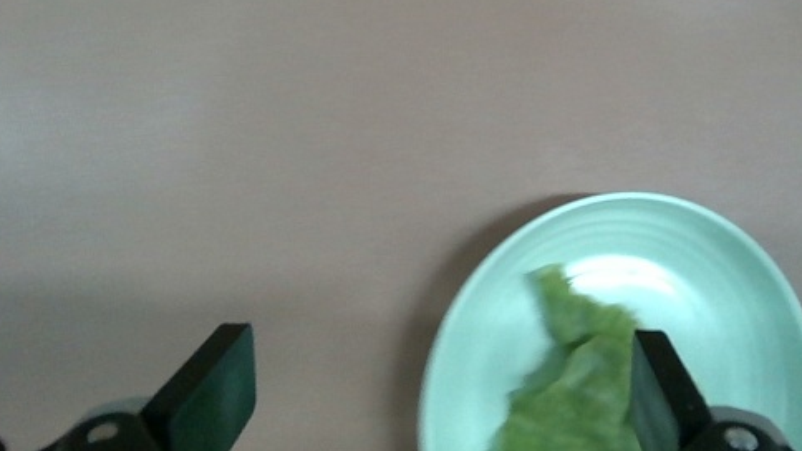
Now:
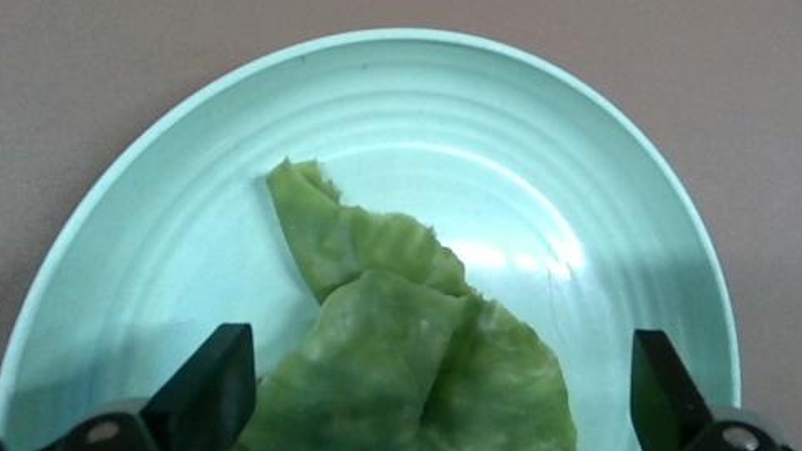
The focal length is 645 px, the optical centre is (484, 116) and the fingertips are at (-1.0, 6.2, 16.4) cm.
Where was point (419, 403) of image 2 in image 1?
[624, 412]
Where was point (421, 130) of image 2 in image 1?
[621, 242]
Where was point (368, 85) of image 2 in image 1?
[592, 219]
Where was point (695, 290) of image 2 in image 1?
[791, 344]
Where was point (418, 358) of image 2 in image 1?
[624, 387]
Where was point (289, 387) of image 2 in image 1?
[554, 400]
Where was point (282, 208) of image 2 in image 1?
[548, 296]
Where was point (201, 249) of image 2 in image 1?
[506, 319]
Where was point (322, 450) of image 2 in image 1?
[571, 435]
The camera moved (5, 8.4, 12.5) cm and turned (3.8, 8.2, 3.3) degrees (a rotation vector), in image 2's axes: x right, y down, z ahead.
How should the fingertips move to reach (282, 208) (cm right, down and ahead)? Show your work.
In image 1: (548, 296)
Lens distortion: small
Corrected for the turn = (548, 296) rotated by (-3.8, -8.2, -3.3) degrees = (468, 341)
Disparity in x = 468 - 282 = 186 px
Pixels from centre = 468 - 484 = -16 px
Depth = (focal length * move right - pixels from centre * move ahead) / disparity = (645 * 5 - (-16) * 12.5) / 186 = (3225 - (-200)) / 186 = 3425 / 186 = 18.4 cm
Right of the camera = (x - centre x) * depth / focal length = (282 - 484) * 18.4 / 645 = -5.8 cm
Down from the camera = (y - centre y) * depth / focal length = (208 - 116) * 18.4 / 645 = 2.6 cm
From the fingertips = (right, down, depth) - fingertips = (-5.8, 2.6, 18.4) - (-1.0, 6.2, 16.4) = (-4.8, -3.6, 2.0) cm
Between the fingers? no
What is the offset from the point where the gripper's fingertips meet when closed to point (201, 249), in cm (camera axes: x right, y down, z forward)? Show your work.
In image 1: (506, 319)
Lens distortion: small
Corrected for the turn = (506, 319) rotated by (-3.8, -8.2, -3.3) degrees = (426, 369)
Disparity in x = 426 - 201 = 225 px
Pixels from centre = 426 - 484 = -58 px
Depth = (focal length * move right - pixels from centre * move ahead) / disparity = (645 * 5 - (-58) * 12.5) / 225 = (3225 - (-725)) / 225 = 3950 / 225 = 17.6 cm
Right of the camera = (x - centre x) * depth / focal length = (201 - 484) * 17.6 / 645 = -7.7 cm
Down from the camera = (y - centre y) * depth / focal length = (249 - 116) * 17.6 / 645 = 3.6 cm
From the fingertips = (right, down, depth) - fingertips = (-7.7, 3.6, 17.6) - (-1.0, 6.2, 16.4) = (-6.7, -2.6, 1.2) cm
Between the fingers? no
